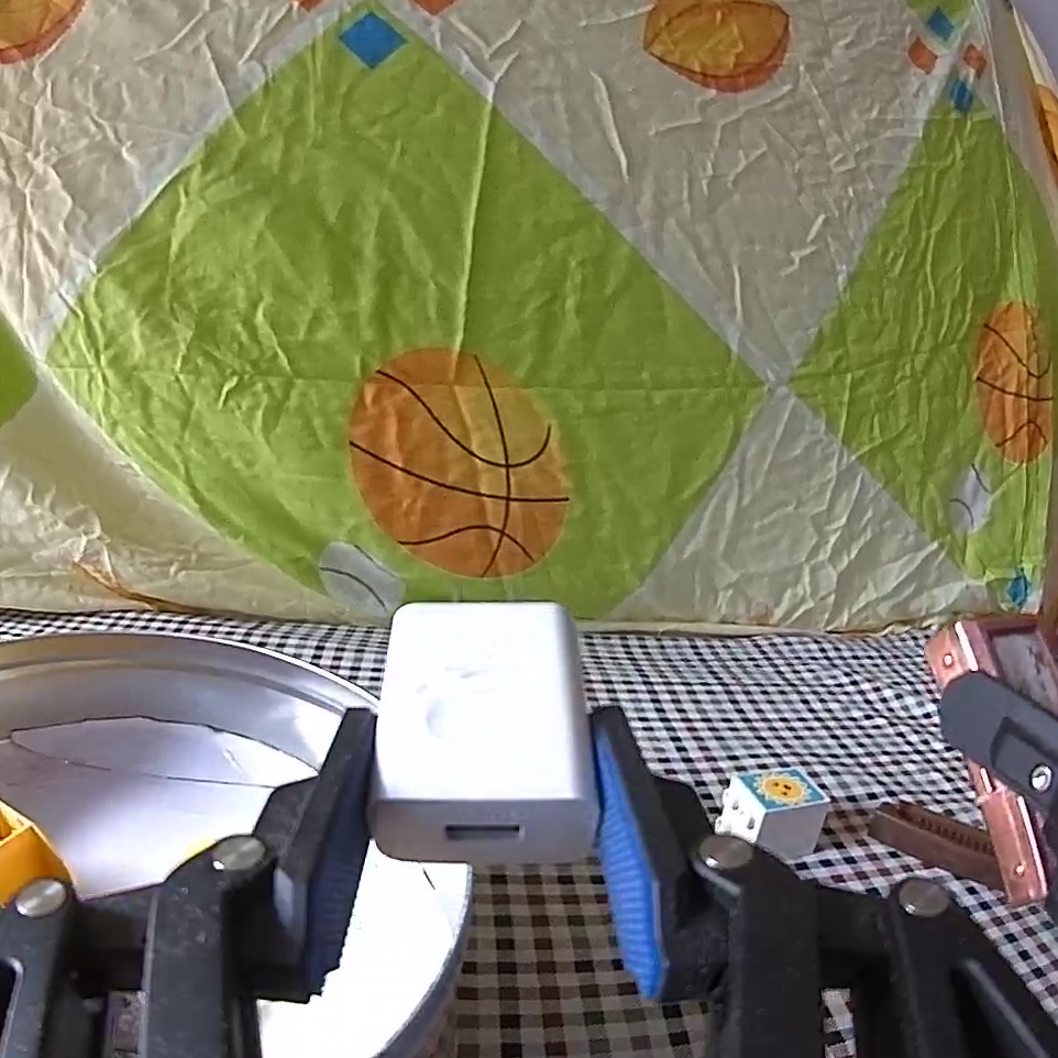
How wide is the white charger block near (480, 738) from the gripper's point of view?
(A) 3.5 centimeters
(B) 8.8 centimeters
(C) 5.5 centimeters
(D) 13.8 centimeters
(A)

The basketball-print sheet near (241, 207) or the white charger block near (480, 738): which one is nearer the camera?
(A) the white charger block
(B) the basketball-print sheet
(A)

If you stretched a string from the basketball-print sheet near (241, 207) straight to the white charger block near (480, 738), how long would it be?
(A) 41.2 centimeters
(B) 186.8 centimeters
(C) 87.8 centimeters
(D) 19.4 centimeters
(A)

